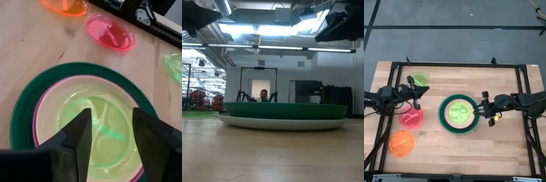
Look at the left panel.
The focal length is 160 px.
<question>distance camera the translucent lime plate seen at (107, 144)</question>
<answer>Roughly 26.6 centimeters.</answer>
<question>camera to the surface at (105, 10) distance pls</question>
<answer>Roughly 55.3 centimeters.</answer>
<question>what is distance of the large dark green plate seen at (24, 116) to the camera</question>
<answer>Roughly 23.9 centimeters.</answer>
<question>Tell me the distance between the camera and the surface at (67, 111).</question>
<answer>Roughly 26.9 centimeters.</answer>
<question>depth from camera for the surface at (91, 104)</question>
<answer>Roughly 29.1 centimeters.</answer>
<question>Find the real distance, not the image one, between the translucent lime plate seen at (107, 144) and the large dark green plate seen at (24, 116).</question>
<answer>Roughly 13.6 centimeters.</answer>
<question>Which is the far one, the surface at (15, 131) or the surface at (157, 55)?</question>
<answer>The surface at (157, 55).</answer>
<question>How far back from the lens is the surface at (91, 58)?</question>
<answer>Roughly 39.9 centimeters.</answer>
